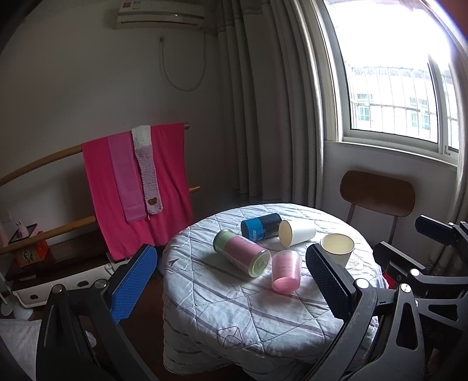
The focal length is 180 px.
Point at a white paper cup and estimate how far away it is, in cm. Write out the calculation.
Pixel: (297, 232)
Opposite edges: (296, 219), (297, 244)
Apparent span = √((297 − 296)² + (244 − 219)²) = 25 px
Real span ≈ 6.2 cm
Distance from the camera = focal length × real span / apparent span = 180 × 6.2 / 25 = 44.6 cm
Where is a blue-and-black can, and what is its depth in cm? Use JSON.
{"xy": [260, 229], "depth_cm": 46.5}
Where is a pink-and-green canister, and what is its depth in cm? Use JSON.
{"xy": [241, 256], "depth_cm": 35.9}
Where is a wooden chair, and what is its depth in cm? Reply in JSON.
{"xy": [377, 196], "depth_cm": 67.9}
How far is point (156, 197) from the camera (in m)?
1.107
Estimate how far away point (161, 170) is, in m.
1.120
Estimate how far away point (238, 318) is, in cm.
25.9
